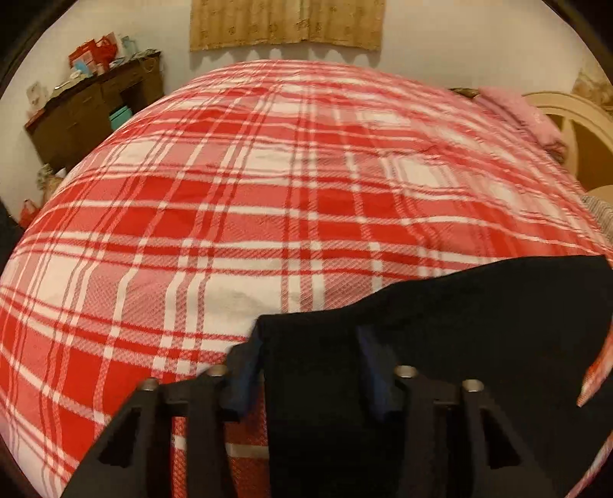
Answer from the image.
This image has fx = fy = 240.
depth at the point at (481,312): 0.134 m
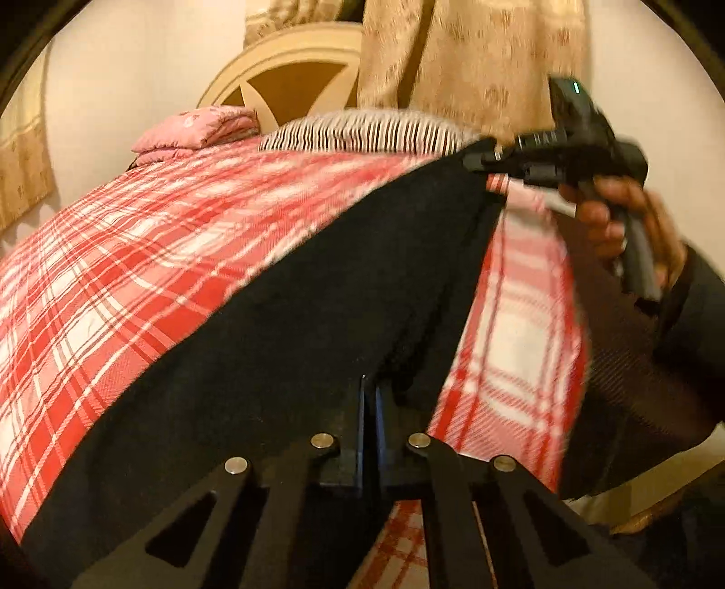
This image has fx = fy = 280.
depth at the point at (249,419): 0.120 m
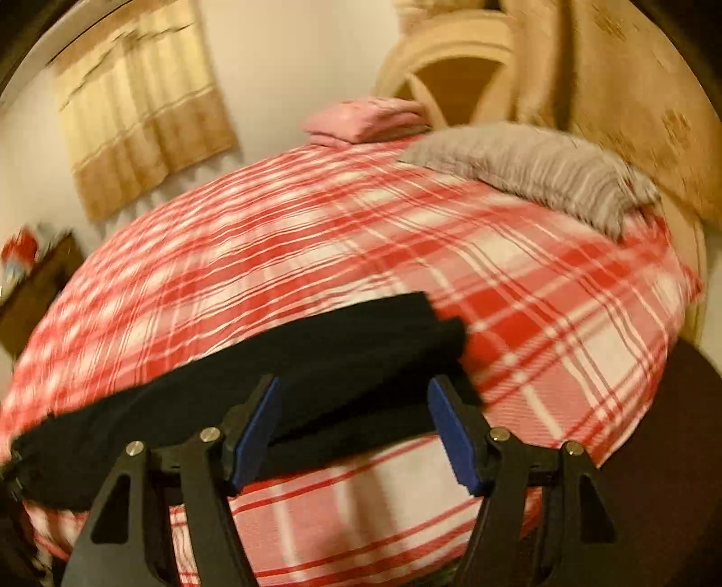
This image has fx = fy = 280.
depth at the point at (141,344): 0.347 m
